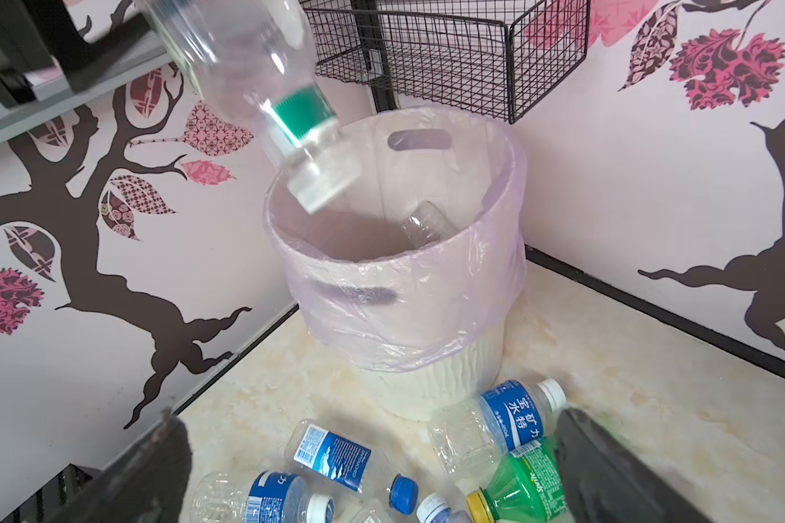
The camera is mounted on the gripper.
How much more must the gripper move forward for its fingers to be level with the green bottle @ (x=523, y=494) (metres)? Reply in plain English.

Only counting the approach direction, the green bottle @ (x=523, y=494) is forward of the fingertip plane by 0.154m.

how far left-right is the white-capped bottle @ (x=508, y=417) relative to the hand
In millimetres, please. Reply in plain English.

The lateral move that lines the hand up with the white-capped bottle @ (x=508, y=417) is 156mm right.

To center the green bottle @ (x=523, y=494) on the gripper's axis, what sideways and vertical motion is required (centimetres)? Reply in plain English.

In the end effector's frame, pointing the fingers straight at the green bottle @ (x=523, y=494) calls for a shift of 15.4cm right and 31.1cm down.

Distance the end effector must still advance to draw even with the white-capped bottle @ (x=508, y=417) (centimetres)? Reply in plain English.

The approach-axis offset between the TCP and the white-capped bottle @ (x=508, y=417) is 21.6cm.

